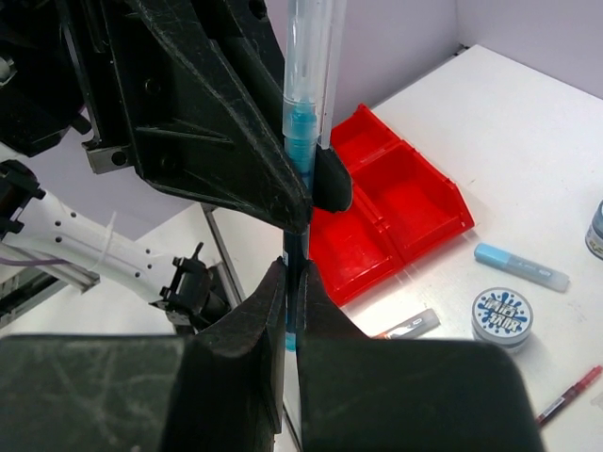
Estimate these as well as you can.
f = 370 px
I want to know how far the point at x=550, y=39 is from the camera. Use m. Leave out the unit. 0.650
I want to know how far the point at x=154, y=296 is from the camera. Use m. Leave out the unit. 0.508
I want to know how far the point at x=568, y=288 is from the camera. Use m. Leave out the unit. 0.476
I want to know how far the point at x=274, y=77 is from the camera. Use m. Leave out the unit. 0.127
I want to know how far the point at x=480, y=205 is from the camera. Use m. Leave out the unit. 0.590
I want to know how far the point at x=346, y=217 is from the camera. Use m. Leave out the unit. 0.665
